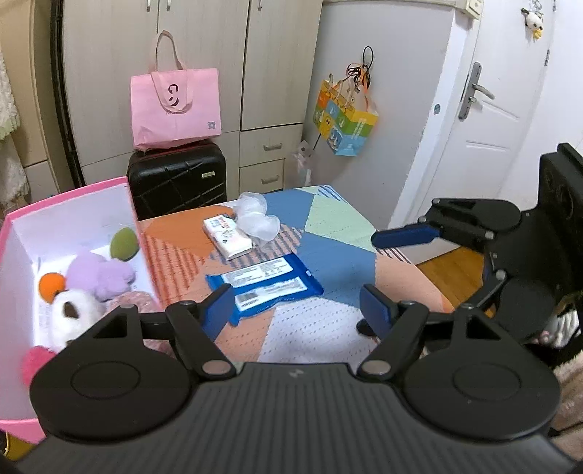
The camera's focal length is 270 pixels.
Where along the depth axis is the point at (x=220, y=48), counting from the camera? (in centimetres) Around 84.7 centimetres.
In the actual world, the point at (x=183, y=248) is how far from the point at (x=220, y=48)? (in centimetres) Around 85.3 centimetres, point to point.
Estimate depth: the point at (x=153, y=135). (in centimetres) It's about 78.4 centimetres away.
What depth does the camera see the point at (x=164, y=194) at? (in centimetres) It's roughly 85.6 centimetres from the lens.
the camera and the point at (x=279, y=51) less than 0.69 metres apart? no
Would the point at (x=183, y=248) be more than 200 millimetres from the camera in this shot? yes
